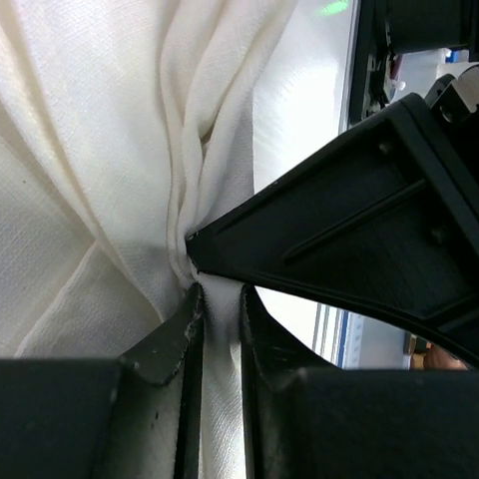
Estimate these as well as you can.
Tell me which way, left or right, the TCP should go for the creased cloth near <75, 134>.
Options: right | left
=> left
